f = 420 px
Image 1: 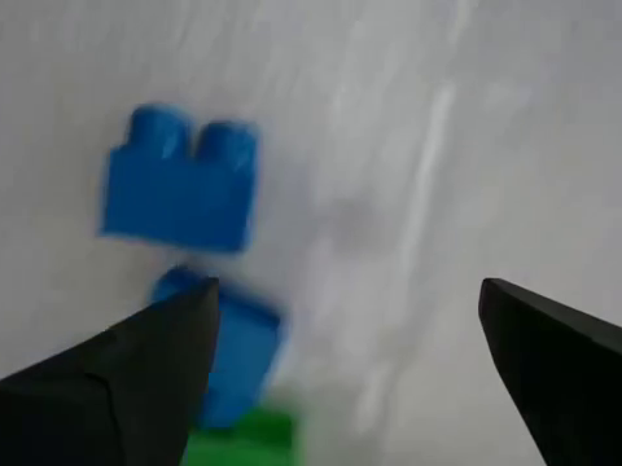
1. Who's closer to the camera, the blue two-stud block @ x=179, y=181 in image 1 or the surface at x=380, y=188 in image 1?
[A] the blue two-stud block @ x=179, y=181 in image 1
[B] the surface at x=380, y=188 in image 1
[A]
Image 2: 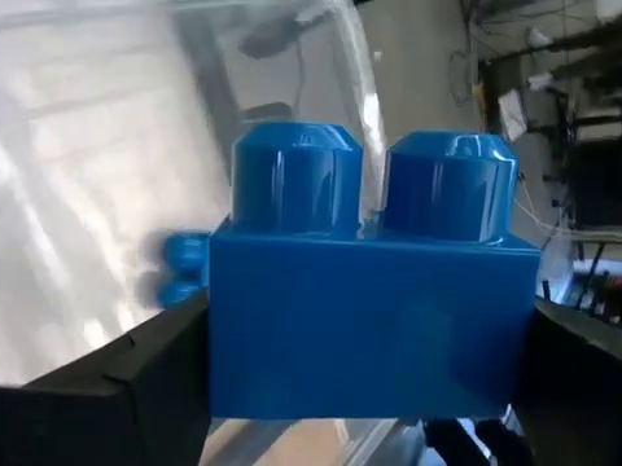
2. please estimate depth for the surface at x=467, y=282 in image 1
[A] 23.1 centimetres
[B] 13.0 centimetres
[A]
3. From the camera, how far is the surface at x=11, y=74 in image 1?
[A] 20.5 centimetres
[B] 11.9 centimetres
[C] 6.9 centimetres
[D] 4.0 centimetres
[A]
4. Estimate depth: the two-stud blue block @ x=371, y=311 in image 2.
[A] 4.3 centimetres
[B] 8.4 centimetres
[B]
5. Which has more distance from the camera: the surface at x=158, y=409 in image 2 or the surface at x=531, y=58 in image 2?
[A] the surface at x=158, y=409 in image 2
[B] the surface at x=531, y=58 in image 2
[B]
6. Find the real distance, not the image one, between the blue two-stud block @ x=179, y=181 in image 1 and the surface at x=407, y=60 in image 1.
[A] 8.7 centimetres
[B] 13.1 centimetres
[B]
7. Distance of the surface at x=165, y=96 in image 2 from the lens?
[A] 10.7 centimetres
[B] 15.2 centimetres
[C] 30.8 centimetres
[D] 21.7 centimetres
[C]
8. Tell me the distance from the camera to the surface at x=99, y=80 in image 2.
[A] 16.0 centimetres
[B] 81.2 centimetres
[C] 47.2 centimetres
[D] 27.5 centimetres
[D]
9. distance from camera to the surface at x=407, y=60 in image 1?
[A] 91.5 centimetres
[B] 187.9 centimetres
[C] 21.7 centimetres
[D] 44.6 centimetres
[C]
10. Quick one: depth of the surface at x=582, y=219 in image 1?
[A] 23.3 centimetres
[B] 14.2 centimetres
[A]
